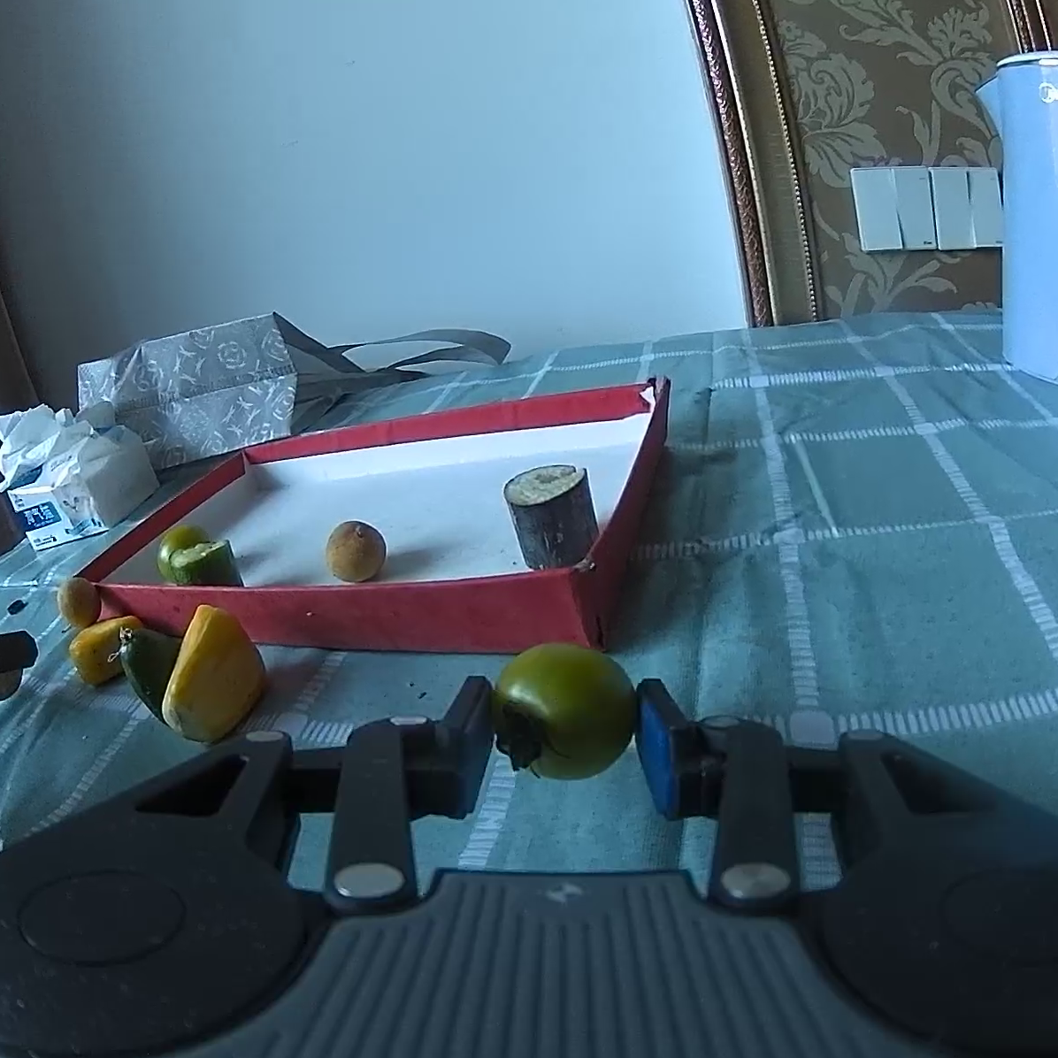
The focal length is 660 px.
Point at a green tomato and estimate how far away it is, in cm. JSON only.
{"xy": [563, 704], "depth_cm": 11.8}
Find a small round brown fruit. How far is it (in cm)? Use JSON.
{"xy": [356, 553], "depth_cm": 28.8}
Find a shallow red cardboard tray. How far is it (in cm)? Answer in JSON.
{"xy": [524, 609], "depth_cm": 21.5}
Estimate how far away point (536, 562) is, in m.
0.27
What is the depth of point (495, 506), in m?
0.34
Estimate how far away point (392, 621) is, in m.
0.23
